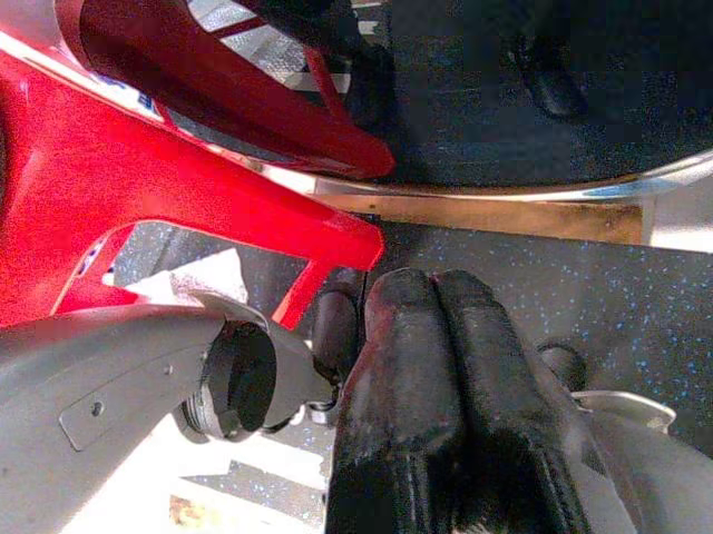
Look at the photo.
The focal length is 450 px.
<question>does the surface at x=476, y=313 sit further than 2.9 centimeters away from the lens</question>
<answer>Yes.</answer>
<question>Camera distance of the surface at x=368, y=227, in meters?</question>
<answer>0.601 meters.</answer>
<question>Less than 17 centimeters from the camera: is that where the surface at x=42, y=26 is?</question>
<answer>No.</answer>
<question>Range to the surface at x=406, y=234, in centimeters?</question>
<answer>62.5 centimeters.</answer>
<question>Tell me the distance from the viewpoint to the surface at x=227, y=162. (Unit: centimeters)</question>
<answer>36.8 centimeters.</answer>
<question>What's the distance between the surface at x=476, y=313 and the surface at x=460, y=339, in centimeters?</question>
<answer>0.7 centimeters.</answer>
